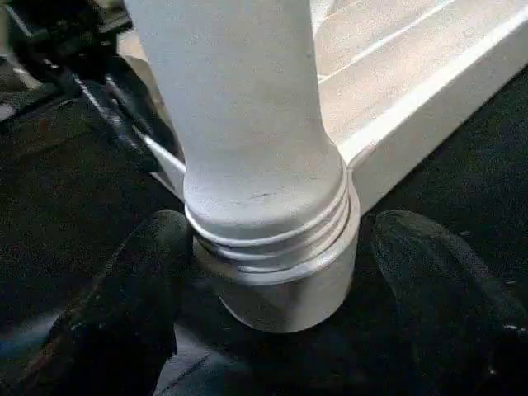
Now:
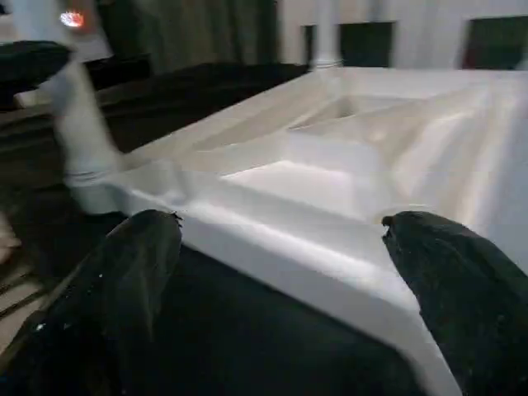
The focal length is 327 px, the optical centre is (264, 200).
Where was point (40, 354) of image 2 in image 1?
on the gripper
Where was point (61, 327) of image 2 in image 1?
on the gripper
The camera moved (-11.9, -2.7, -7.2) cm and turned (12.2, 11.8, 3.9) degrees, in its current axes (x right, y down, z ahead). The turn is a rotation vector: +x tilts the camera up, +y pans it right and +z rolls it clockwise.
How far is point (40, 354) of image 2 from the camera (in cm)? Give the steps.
Match in image 1: it moves with the camera, so can't triangulate
Estimated depth: about 5.2 cm
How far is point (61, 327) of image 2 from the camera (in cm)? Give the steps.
Match in image 1: it moves with the camera, so can't triangulate
Estimated depth: about 5.5 cm
